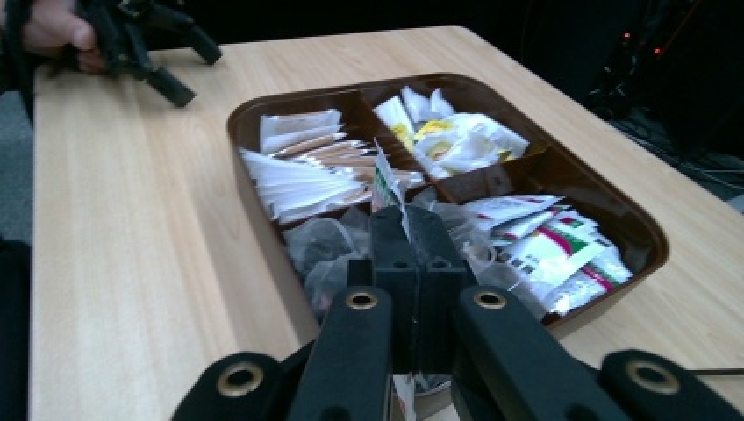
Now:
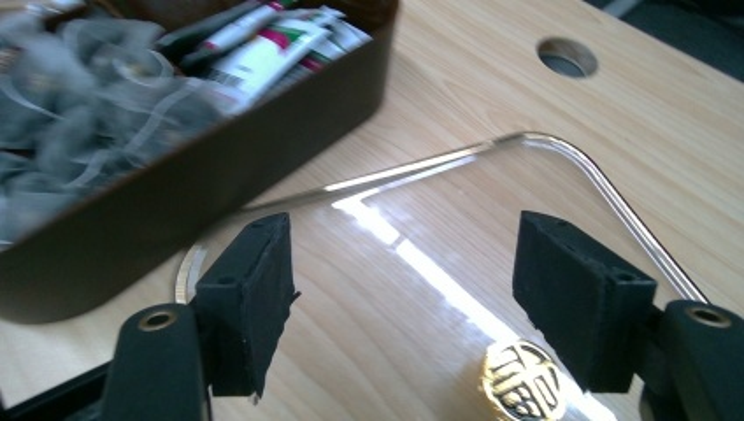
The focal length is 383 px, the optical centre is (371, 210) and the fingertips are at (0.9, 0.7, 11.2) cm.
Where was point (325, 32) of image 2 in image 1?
[602, 248]
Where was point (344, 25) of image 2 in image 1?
[601, 236]
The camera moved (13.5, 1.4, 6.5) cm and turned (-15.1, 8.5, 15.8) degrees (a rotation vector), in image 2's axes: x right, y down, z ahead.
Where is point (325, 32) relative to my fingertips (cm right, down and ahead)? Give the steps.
In image 1: (602, 248)
Lens distortion: small
With the camera's turn undone = (602, 248) rotated by (15.1, -8.5, -15.8) degrees = (524, 94)
Disparity in x = 524 − 325 = 199 px
Pixels from centre = 524 − 371 = 153 px
Depth = (focal length × move right − pixels from centre × move ahead) / disparity = (383 × 13.5 − 153 × 6.5) / 199 = (5170.5 − 994.5) / 199 = 4176 / 199 = 21.0 cm
Right of the camera = (x − centre x) × depth / focal length = (325 − 371) × 21.0 / 383 = -2.5 cm
Down from the camera = (y − centre y) × depth / focal length = (32 − 210) × 21.0 / 383 = -9.8 cm
From the fingertips = (right, down, depth) − fingertips = (-2.5, -9.8, 21.0) − (0.9, 0.7, 11.2) = (-3.4, -10.5, 9.8) cm
Would the fingertips close on that exact spot? no
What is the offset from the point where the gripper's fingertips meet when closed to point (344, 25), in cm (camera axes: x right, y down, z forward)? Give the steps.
In image 1: (601, 236)
Lens distortion: small
With the camera's turn undone = (601, 236) rotated by (15.1, -8.5, -15.8) degrees = (522, 83)
Disparity in x = 522 − 344 = 178 px
Pixels from centre = 522 − 371 = 151 px
Depth = (focal length × move right − pixels from centre × move ahead) / disparity = (383 × 13.5 − 151 × 6.5) / 178 = (5170.5 − 981.5) / 178 = 4189 / 178 = 23.5 cm
Right of the camera = (x − centre x) × depth / focal length = (344 − 371) × 23.5 / 383 = -1.7 cm
Down from the camera = (y − centre y) × depth / focal length = (25 − 210) × 23.5 / 383 = -11.4 cm
From the fingertips = (right, down, depth) − fingertips = (-1.7, -11.4, 23.5) − (0.9, 0.7, 11.2) = (-2.6, -12.1, 12.3) cm
Would the fingertips close on that exact spot? no
